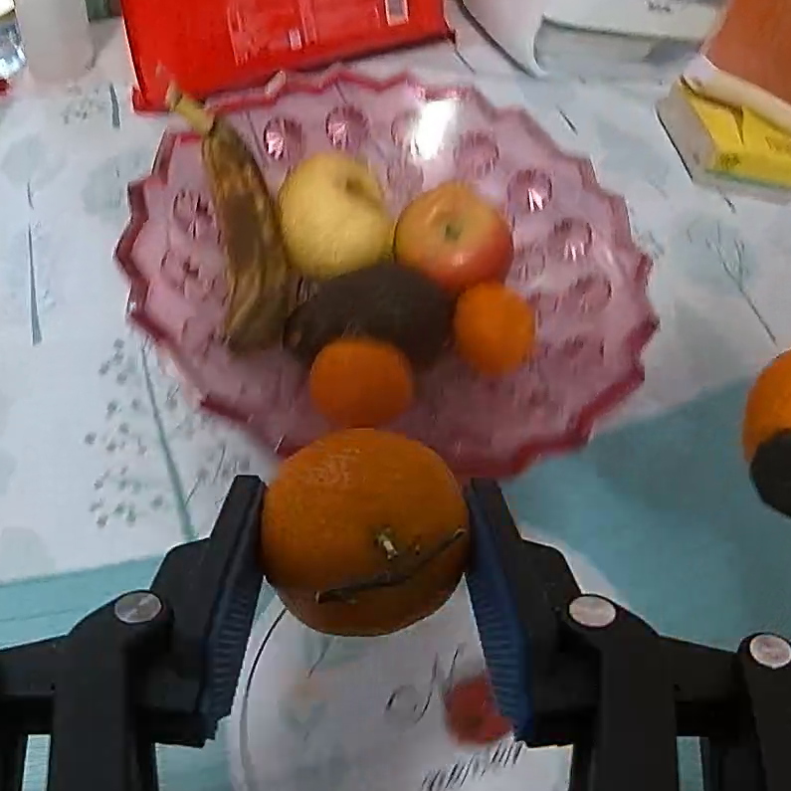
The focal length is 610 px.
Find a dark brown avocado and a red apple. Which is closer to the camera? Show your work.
Dark brown avocado: pixel (369, 311), depth: about 28.7 cm
Red apple: pixel (454, 237), depth: about 32.3 cm
Depths: 28.7 < 32.3
Closer: dark brown avocado
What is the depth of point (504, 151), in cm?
37.5
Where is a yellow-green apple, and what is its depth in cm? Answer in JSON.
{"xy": [334, 214], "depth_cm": 31.1}
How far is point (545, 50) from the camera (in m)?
0.507
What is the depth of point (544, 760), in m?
0.227
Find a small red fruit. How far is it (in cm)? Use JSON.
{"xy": [476, 708], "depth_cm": 21.8}
